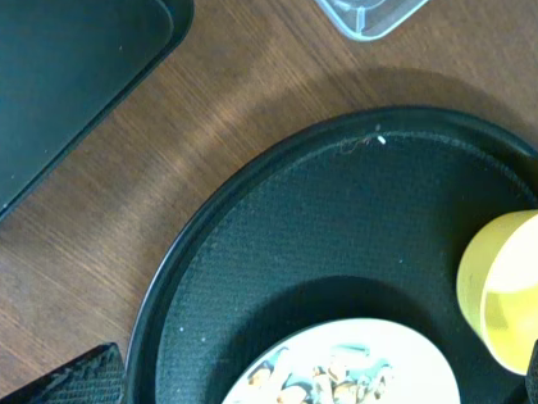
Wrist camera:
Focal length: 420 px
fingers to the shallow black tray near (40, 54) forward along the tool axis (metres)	0.15
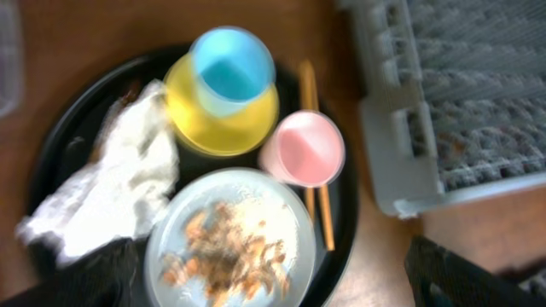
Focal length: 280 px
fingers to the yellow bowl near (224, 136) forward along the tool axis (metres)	0.22
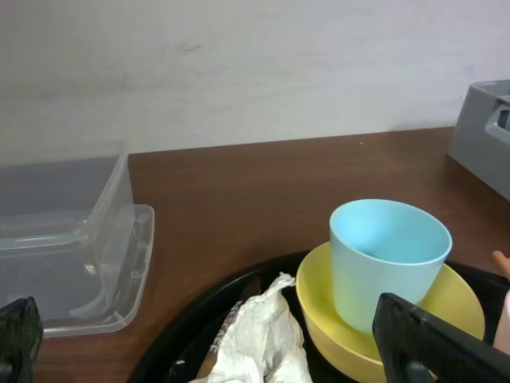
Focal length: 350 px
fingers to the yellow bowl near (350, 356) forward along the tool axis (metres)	0.08
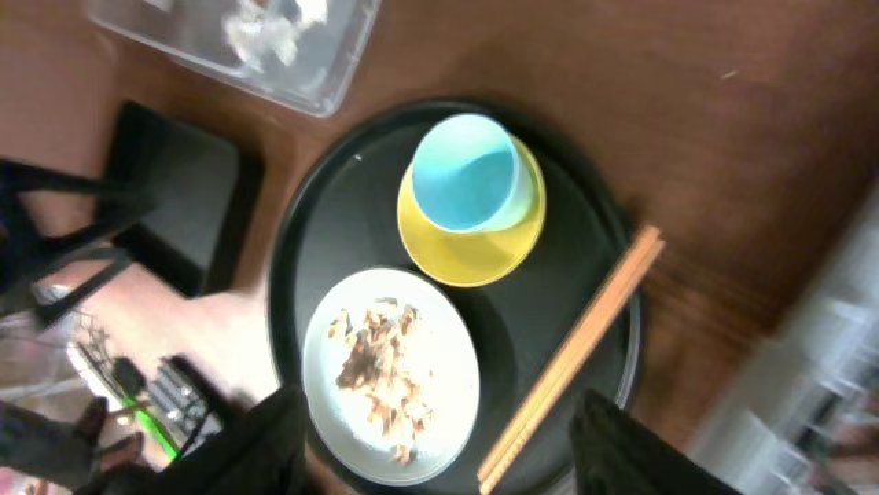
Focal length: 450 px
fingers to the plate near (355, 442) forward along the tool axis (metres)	0.23
